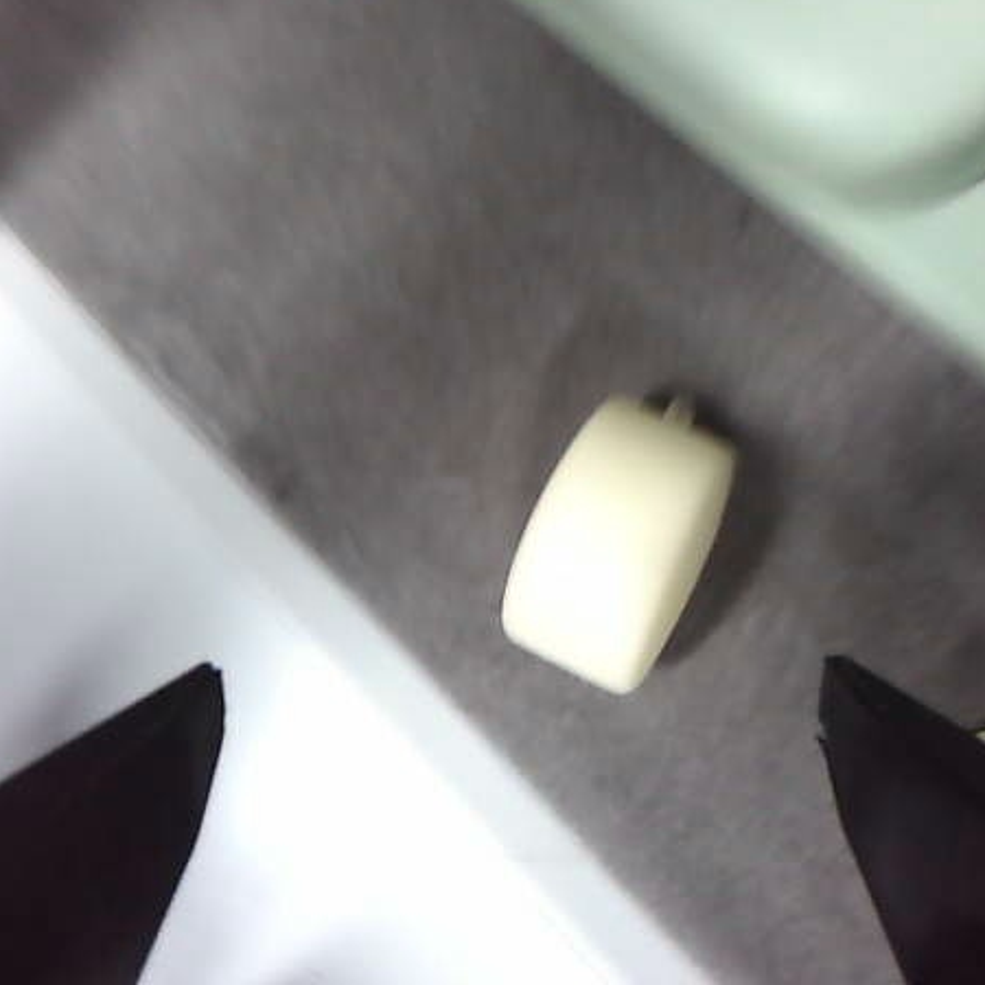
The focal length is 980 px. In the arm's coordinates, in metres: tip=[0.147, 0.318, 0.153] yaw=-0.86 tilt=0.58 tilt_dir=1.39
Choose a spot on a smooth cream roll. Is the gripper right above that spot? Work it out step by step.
Smooth cream roll: pixel (618, 541)
Where the gripper would land: (716, 614)
Offset right in the picture ~ -0.012 m
Offset up in the picture ~ 0.018 m
Picture right, in the arm's axes = (cos(yaw), sin(yaw)) = (cos(-0.86), sin(-0.86)) = (0.652, -0.758)
Picture up, in the arm's axes = (-sin(yaw), cos(yaw)) = (0.758, 0.652)
Move = offset right * picture right + offset up * picture up = -0.012 * (0.652, -0.758) + 0.018 * (0.758, 0.652) = (0.006, 0.021) m
New position = tip + move = (0.147, 0.318) + (0.006, 0.021) = (0.153, 0.339) m
Distance to move = sqrt(0.006**2 + 0.021**2) = 0.022 m
Lined up (within 0.02 m)? 0.022 >= 0.02, so no
